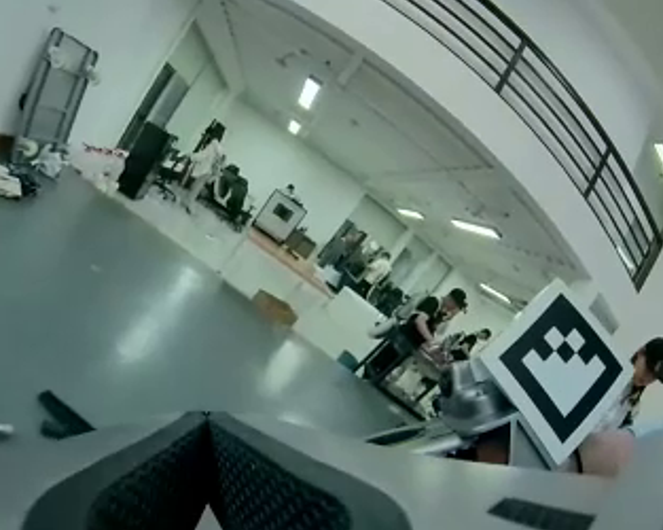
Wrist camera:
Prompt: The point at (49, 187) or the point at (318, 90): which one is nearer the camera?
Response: the point at (49, 187)

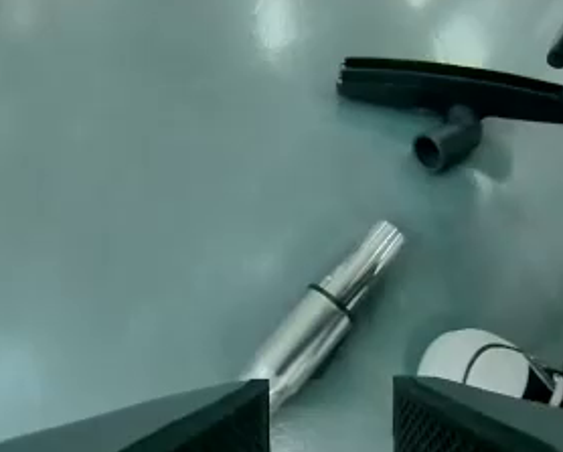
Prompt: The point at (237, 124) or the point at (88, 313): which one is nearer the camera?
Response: the point at (88, 313)

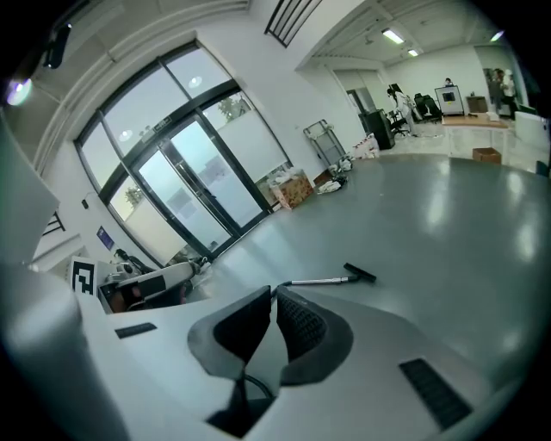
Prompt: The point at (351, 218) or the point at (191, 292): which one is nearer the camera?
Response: the point at (351, 218)

